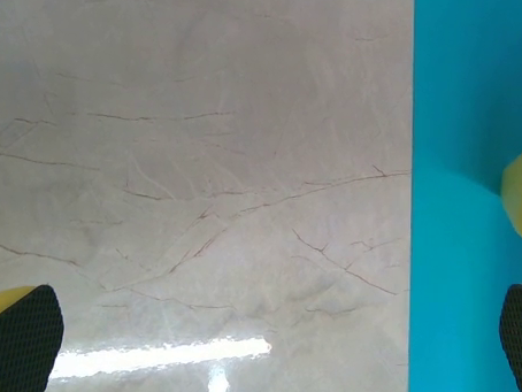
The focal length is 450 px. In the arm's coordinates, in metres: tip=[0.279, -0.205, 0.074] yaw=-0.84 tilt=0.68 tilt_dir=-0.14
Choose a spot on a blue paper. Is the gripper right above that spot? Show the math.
Blue paper: at (515, 51)
Spot straight below the gripper: (182, 246)
Gap right in the image ≈ 0.165 m
Gap up in the image ≈ 0.071 m
Image right, in the arm's axes = (cos(yaw), sin(yaw)) = (cos(-0.84), sin(-0.84)) = (0.667, -0.745)
Image up, in the arm's axes = (-sin(yaw), cos(yaw)) = (0.745, 0.667)
Move = gap right · image right + gap up · image up = 0.165 · (0.667, -0.745) + 0.071 · (0.745, 0.667) = (0.163, -0.076) m
Target = tip + move = (0.279, -0.205) + (0.163, -0.076) = (0.442, -0.281) m
Length of the move = √(0.163² + (-0.076)²) = 0.180 m
Lined up (within 0.02 m)? 0.180 ≥ 0.02, so no
